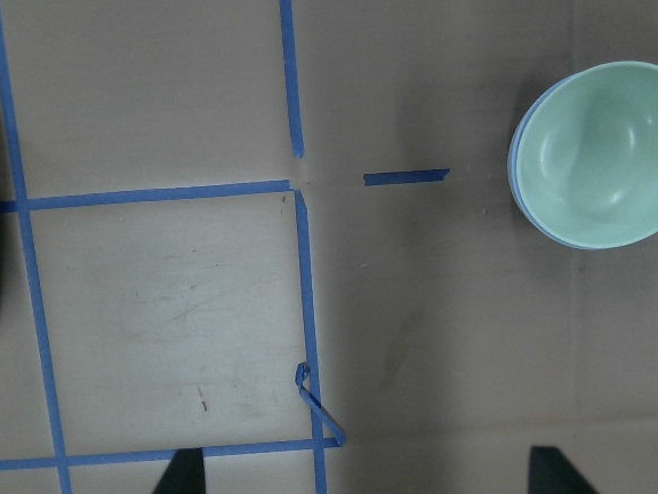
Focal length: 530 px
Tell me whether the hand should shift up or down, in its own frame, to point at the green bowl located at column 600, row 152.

up

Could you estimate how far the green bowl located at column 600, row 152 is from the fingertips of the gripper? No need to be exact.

38 centimetres

